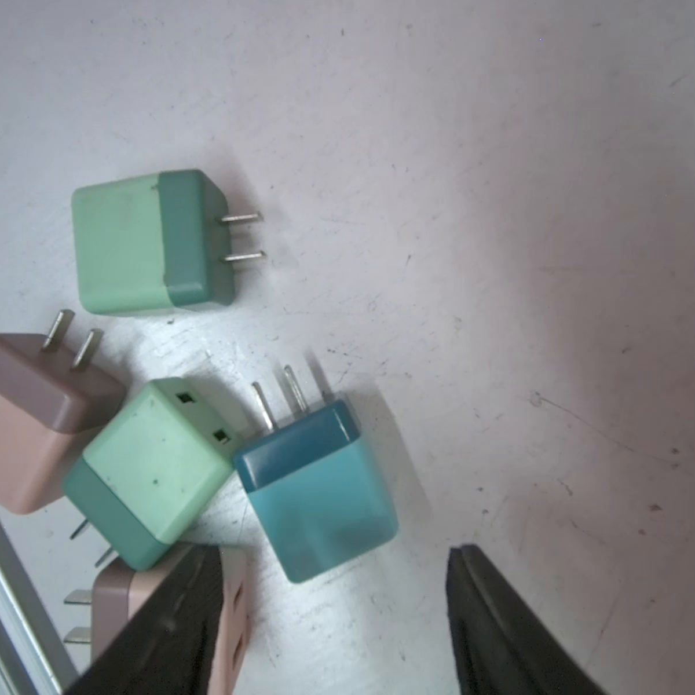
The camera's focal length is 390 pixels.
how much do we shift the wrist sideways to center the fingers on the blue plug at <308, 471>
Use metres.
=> 0.012 to the left
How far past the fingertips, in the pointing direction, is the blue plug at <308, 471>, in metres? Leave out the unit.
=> 0.030
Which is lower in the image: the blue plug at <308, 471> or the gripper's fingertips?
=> the gripper's fingertips
